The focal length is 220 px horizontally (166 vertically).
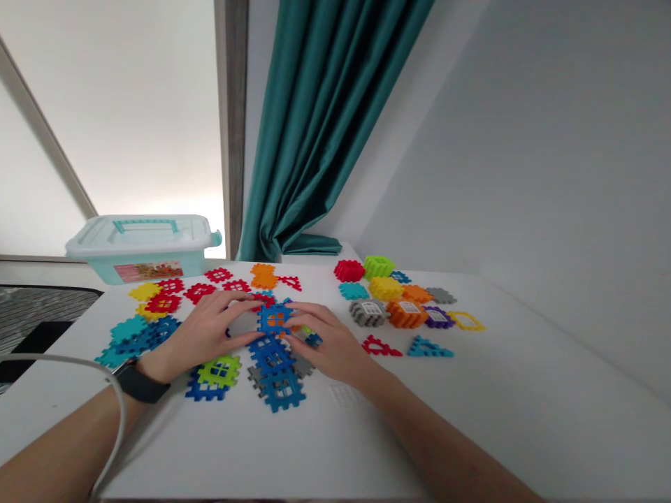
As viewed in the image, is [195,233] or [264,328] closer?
[264,328]

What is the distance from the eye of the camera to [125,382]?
0.562 feet

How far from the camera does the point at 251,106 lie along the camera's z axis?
2.375 feet

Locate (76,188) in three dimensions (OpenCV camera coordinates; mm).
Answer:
(-1179, -395, 708)

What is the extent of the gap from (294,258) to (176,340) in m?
0.80

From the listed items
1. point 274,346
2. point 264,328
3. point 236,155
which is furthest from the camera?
point 236,155

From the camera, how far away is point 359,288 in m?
0.53

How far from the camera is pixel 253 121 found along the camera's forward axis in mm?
758

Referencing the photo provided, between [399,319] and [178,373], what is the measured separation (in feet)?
1.22

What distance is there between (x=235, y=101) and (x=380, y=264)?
85.6 cm

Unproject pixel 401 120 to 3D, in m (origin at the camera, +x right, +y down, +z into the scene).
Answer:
(0.237, -0.672, 0.958)

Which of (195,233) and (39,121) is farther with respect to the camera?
(39,121)

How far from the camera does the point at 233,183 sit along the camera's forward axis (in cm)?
89.6

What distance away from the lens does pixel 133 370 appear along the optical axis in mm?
189

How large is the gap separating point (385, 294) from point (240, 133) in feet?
2.89

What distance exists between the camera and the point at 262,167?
2.452 feet

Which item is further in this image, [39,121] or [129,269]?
[39,121]

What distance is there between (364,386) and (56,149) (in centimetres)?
141.6

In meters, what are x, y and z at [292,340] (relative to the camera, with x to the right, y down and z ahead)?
(-0.059, 0.161, 0.294)

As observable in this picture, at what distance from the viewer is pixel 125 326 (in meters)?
0.27

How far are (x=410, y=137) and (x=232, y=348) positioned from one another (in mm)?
1156

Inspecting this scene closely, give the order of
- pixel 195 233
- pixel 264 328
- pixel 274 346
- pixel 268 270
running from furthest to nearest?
pixel 268 270 → pixel 195 233 → pixel 274 346 → pixel 264 328

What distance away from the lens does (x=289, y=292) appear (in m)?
0.47
